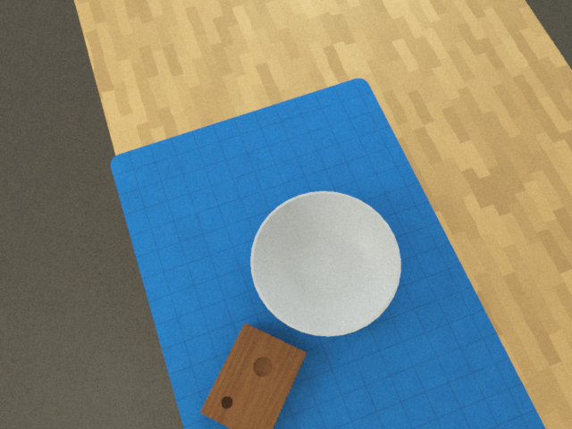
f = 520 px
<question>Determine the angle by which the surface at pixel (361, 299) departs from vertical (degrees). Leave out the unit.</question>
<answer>52</answer>
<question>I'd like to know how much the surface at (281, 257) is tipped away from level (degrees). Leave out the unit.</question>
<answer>34</answer>
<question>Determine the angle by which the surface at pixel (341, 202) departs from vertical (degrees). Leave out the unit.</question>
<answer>29</answer>
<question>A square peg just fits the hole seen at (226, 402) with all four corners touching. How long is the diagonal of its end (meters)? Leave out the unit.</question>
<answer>0.013</answer>
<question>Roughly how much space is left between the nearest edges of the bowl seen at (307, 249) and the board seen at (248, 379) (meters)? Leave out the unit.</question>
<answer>0.025</answer>
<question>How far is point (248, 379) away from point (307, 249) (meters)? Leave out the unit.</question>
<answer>0.171</answer>
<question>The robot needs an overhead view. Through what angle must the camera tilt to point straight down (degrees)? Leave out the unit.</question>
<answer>21</answer>
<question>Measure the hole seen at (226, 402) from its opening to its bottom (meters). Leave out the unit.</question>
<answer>0.008</answer>
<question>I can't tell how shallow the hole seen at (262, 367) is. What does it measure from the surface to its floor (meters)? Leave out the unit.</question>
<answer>0.004</answer>
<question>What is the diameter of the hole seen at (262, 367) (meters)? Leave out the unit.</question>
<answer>0.021</answer>
